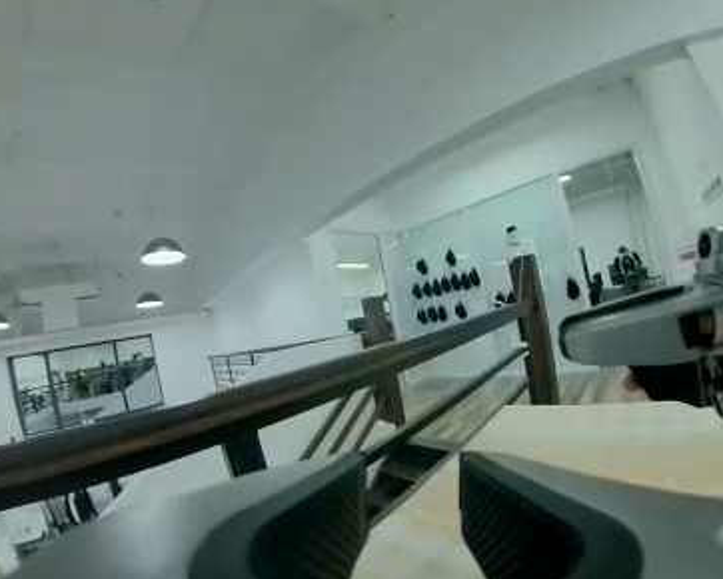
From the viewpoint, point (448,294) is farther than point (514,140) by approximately 0.86 metres.
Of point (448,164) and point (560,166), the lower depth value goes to point (560,166).
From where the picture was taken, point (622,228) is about 3.32 metres away.
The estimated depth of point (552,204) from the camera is 2.97 metres.
